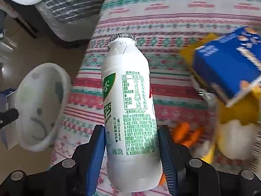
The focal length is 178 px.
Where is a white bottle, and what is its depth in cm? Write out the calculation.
Location: (130, 113)
Endpoints: (103, 114), (154, 110)
Span in the image = √((154 − 103)² + (114 − 110)²) = 51 px
Real span ≈ 3.4 cm
Depth = focal length × real span / span in the image = 178 × 3.4 / 51 = 11.9 cm
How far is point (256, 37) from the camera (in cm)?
15.6
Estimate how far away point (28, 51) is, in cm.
107.5
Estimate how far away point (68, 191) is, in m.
0.06
